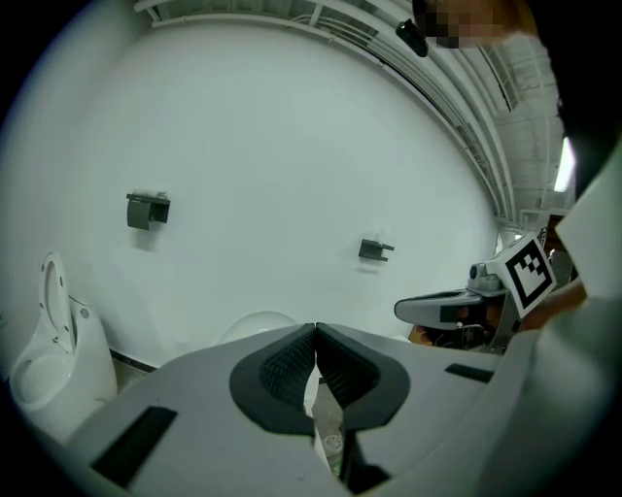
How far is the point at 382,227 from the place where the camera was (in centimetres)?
76.4

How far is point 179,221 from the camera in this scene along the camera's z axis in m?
0.494

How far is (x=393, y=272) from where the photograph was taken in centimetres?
90.9

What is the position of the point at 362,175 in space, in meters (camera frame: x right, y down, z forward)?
(0.265, -0.405, 0.727)

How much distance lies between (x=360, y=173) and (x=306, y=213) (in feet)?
1.239

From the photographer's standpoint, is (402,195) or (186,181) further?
(402,195)

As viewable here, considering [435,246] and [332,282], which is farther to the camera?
[435,246]

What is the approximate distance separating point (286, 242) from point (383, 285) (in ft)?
2.254

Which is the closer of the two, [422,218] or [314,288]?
[314,288]

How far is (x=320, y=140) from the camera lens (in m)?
0.627

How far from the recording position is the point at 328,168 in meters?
0.665

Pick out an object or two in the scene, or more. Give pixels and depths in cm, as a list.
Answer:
- wall (293, 146): 59.4 cm

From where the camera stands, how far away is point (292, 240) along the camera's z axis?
0.667 metres

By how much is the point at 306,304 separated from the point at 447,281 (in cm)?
154.5

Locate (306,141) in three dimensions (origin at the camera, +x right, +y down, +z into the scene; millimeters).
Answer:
(-31, -519, 608)

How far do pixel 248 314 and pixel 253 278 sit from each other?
0.279 metres

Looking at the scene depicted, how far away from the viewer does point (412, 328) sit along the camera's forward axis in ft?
3.732

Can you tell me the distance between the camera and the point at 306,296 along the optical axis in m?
0.736
